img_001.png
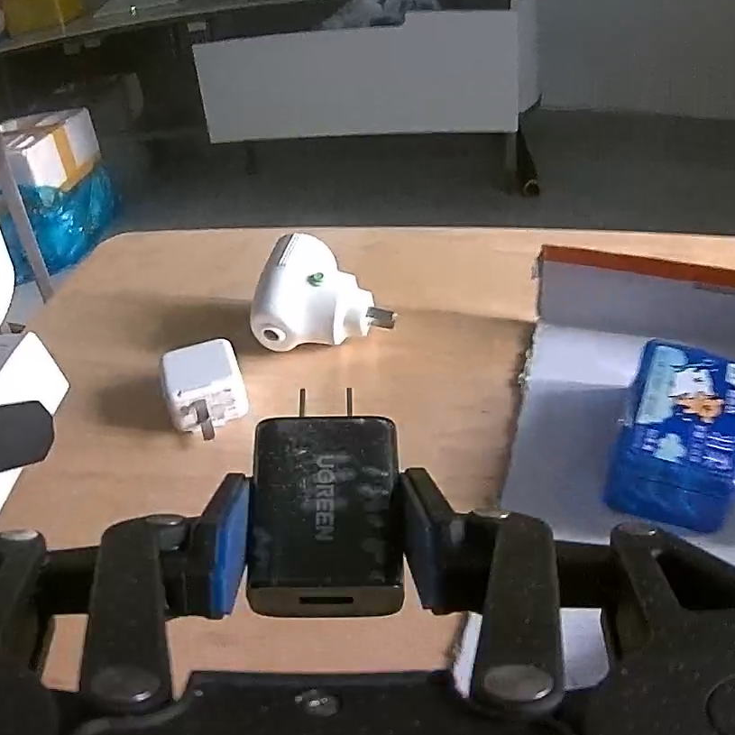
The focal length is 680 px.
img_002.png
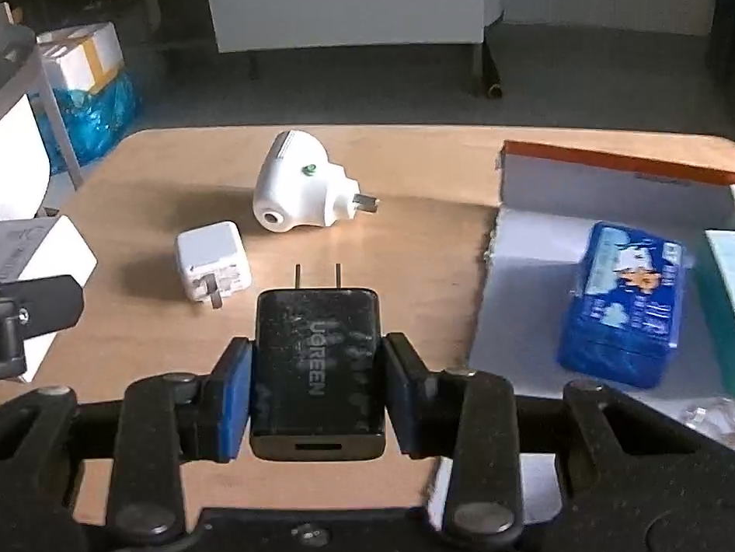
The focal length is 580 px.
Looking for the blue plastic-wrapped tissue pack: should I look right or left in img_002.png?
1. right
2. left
1.
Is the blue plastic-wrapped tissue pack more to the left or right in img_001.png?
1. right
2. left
1.
